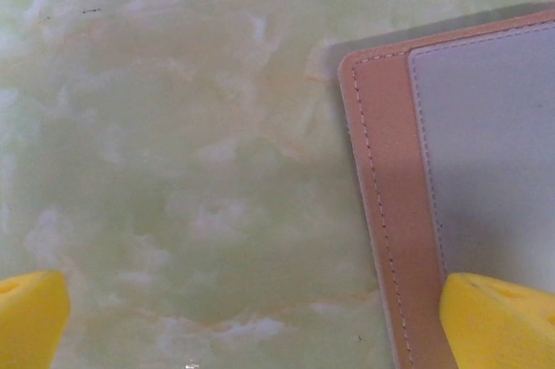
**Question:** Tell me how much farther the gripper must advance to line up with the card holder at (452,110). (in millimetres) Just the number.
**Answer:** 25

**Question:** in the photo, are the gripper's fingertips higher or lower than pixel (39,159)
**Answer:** lower

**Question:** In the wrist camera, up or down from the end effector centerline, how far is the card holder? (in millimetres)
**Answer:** 33 up

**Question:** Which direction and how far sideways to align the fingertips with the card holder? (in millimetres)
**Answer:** 53 to the right

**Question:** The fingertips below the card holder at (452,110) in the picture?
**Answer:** yes

